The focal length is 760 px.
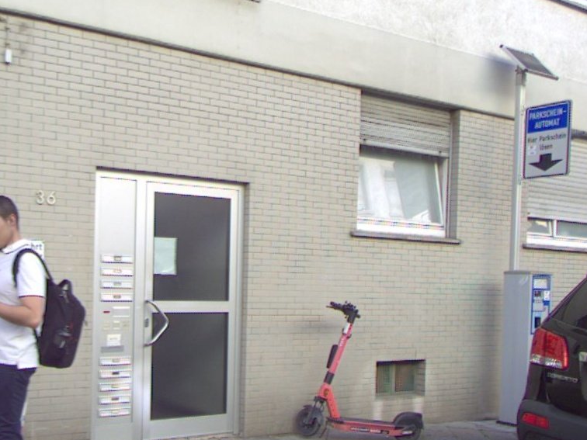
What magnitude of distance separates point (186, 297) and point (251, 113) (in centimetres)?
169

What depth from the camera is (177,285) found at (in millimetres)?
7763

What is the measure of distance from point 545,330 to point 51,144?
3702mm

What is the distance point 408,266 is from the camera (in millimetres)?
8319

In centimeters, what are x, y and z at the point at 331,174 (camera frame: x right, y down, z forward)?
(33, -41, 765)

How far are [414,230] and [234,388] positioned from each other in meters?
2.80

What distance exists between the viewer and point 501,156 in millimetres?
9441

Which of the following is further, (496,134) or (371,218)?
(496,134)

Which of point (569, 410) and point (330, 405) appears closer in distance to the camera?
point (569, 410)

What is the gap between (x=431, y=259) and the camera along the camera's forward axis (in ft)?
28.1

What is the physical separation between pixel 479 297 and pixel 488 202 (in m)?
1.03

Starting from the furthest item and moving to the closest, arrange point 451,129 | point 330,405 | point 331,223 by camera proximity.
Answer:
point 451,129
point 331,223
point 330,405

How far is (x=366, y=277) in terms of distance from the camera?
26.0ft

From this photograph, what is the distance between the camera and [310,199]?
743cm

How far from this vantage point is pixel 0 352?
157 inches

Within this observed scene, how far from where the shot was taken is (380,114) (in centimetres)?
825

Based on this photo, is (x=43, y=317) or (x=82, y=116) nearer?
(x=43, y=317)

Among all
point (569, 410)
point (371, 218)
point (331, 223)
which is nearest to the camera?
point (569, 410)

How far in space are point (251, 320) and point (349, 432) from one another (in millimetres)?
1472

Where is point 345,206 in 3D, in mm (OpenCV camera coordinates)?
(475, -120, 7762)

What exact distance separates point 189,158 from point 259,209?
83 cm

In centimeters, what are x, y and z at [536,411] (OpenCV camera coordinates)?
(157, 123, 541)

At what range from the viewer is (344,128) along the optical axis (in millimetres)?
7720
